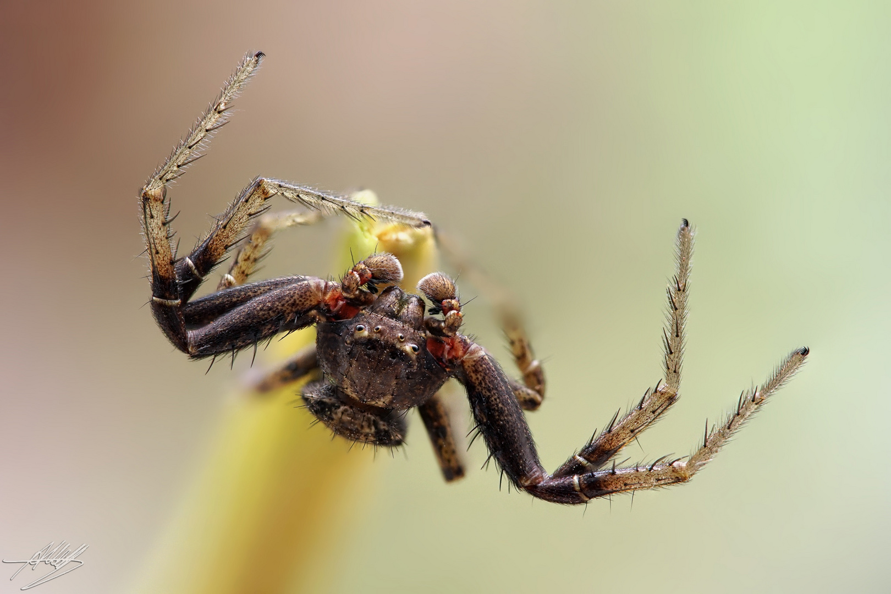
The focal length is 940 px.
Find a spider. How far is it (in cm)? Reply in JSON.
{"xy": [399, 337], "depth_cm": 1.5}
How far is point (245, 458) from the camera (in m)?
0.018
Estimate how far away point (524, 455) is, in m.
0.016
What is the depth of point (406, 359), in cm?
1.5
